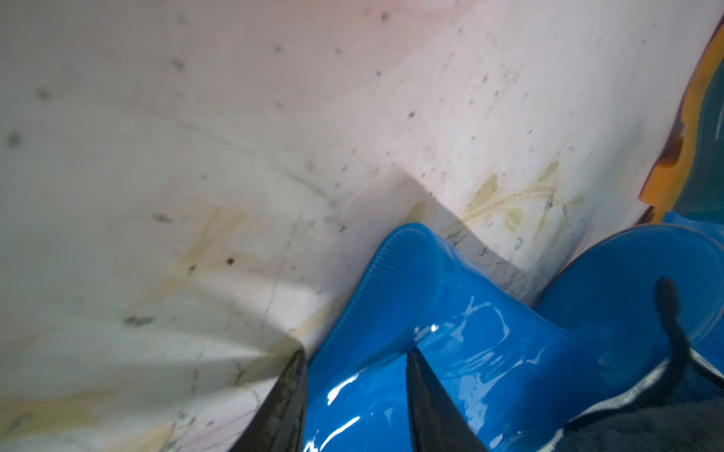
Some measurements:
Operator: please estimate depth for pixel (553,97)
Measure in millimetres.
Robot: 108 mm.
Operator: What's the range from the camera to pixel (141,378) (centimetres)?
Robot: 6.4 cm.
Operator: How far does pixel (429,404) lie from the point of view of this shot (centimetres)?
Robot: 6.9 cm.
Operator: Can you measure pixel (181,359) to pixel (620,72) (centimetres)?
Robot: 22.1 cm.
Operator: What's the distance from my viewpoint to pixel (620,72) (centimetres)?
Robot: 13.0 cm.
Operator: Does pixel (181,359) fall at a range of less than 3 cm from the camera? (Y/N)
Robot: N.
